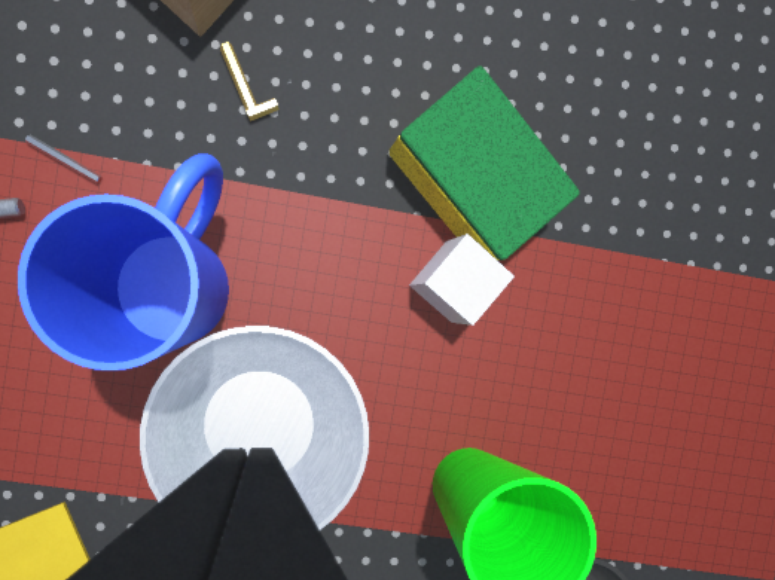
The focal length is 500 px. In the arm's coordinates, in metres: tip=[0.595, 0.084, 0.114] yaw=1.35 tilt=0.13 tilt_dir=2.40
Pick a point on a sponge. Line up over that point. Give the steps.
Sponge: at (482, 167)
Where the gripper would land: (270, 367)
Offset right in the picture ≈ 0.121 m
Offset up in the picture ≈ 0.112 m
Picture right, in the arm's axes = (cos(yaw), sin(yaw)) = (cos(1.35), sin(1.35)) = (0.219, 0.976)
Picture up, in the arm's axes = (-sin(yaw), cos(yaw)) = (-0.976, 0.219)
Move = offset right * picture right + offset up * picture up = 0.121 * (0.219, 0.976) + 0.112 * (-0.976, 0.219) = (-0.083, 0.143) m
Goal = tip + move = (0.595, 0.084) + (-0.083, 0.143) = (0.512, 0.227) m
Length of the move = sqrt((-0.083)^2 + 0.143^2) = 0.165 m
Lined up before moving (within 0.02 m)? 0.165 >= 0.02, so no
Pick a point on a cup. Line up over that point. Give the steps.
Cup: at (515, 530)
Where the gripper would land: (270, 367)
Offset right in the picture ≈ 0.142 m
Offset up in the picture ≈ -0.097 m
Picture right, in the arm's axes = (cos(yaw), sin(yaw)) = (cos(1.35), sin(1.35)) = (0.219, 0.976)
Picture up, in the arm's axes = (-sin(yaw), cos(yaw)) = (-0.976, 0.219)
Move = offset right * picture right + offset up * picture up = 0.142 * (0.219, 0.976) + (-0.097) * (-0.976, 0.219) = (0.126, 0.117) m
Goal = tip + move = (0.595, 0.084) + (0.126, 0.117) = (0.721, 0.201) m
Length of the move = sqrt(0.126^2 + 0.117^2) = 0.172 m
Lined up before moving (within 0.02 m)? 0.172 >= 0.02, so no
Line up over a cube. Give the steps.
Cube: at (461, 280)
Where the gripper would land: (270, 367)
Offset right in the picture ≈ 0.109 m
Offset up in the picture ≈ 0.050 m
Picture right, in the arm's axes = (cos(yaw), sin(yaw)) = (cos(1.35), sin(1.35)) = (0.219, 0.976)
Picture up, in the arm's axes = (-sin(yaw), cos(yaw)) = (-0.976, 0.219)
Move = offset right * picture right + offset up * picture up = 0.109 * (0.219, 0.976) + 0.050 * (-0.976, 0.219) = (-0.025, 0.117) m
Goal = tip + move = (0.595, 0.084) + (-0.025, 0.117) = (0.570, 0.201) m
Length of the move = sqrt((-0.025)^2 + 0.117^2) = 0.120 m
Lined up before moving (within 0.02 m)? 0.120 >= 0.02, so no
